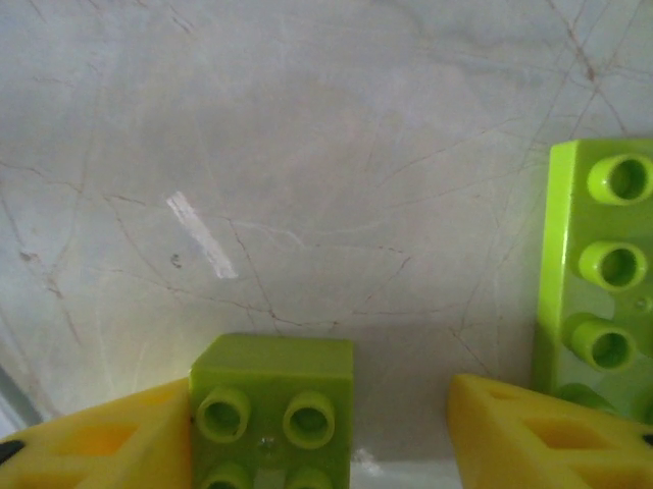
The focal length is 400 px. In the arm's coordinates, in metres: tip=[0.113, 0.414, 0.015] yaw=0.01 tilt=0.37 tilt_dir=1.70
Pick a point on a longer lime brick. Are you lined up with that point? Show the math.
Longer lime brick: pixel (604, 274)
Going straight down, the gripper lands at: (328, 396)
Offset right in the image: about 0.053 m
Offset up in the image: about 0.030 m
Image right, in the arm's axes = (cos(yaw), sin(yaw)) = (cos(0.01), sin(0.01)) = (1.000, 0.010)
Image up, in the arm's axes = (-sin(yaw), cos(yaw)) = (-0.010, 1.000)
Move = offset right * image right + offset up * image up = 0.053 * (1.000, 0.010) + 0.030 * (-0.010, 1.000) = (0.053, 0.031) m
Goal = tip + move = (0.113, 0.414) + (0.053, 0.031) = (0.166, 0.445) m
Length of the move = sqrt(0.053^2 + 0.031^2) = 0.061 m
Lined up (within 0.02 m)? 0.061 >= 0.02, so no
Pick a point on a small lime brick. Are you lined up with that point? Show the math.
Small lime brick: pixel (273, 408)
Going straight down, the gripper lands at: (328, 396)
Offset right in the image: about -0.010 m
Offset up in the image: about 0.006 m (measured parallel to the ground, though from here the point appears below the landing spot)
Image right, in the arm's axes = (cos(yaw), sin(yaw)) = (cos(0.01), sin(0.01)) = (1.000, 0.010)
Image up, in the arm's axes = (-sin(yaw), cos(yaw)) = (-0.010, 1.000)
Move = offset right * image right + offset up * image up = -0.010 * (1.000, 0.010) + 0.006 * (-0.010, 1.000) = (-0.010, 0.006) m
Goal = tip + move = (0.113, 0.414) + (-0.010, 0.006) = (0.103, 0.420) m
Length of the move = sqrt((-0.010)^2 + 0.006^2) = 0.012 m
Lined up (within 0.02 m)? 0.012 < 0.02, so yes
